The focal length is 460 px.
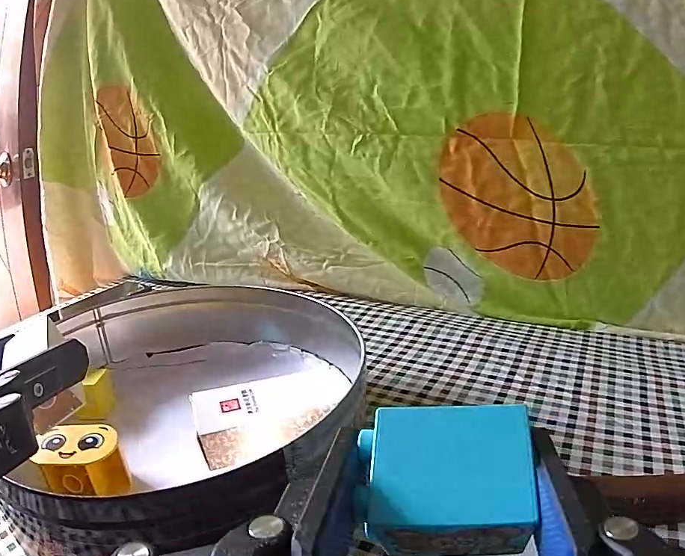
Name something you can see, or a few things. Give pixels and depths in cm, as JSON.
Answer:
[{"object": "blue block", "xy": [454, 472], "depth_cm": 9.1}]

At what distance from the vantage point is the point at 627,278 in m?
0.378

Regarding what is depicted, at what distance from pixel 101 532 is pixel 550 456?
165 millimetres

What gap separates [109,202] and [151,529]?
0.591 m

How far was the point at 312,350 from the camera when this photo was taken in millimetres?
360

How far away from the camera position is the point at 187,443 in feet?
0.900

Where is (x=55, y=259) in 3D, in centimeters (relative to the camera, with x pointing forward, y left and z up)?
(68.0, 49.9, 4.3)

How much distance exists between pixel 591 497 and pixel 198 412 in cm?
20.5

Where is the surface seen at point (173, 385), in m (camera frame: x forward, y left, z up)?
(0.348, 0.140, -0.082)

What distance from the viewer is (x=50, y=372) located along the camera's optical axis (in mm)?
154

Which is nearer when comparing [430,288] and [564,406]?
[564,406]

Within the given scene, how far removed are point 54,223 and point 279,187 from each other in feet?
1.459

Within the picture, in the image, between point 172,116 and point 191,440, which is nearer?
point 191,440

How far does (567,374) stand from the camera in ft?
1.111

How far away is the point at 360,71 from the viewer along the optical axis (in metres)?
0.425

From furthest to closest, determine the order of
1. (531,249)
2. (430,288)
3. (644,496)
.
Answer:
(430,288), (531,249), (644,496)

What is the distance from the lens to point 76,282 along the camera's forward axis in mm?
707

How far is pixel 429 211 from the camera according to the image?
0.445 meters
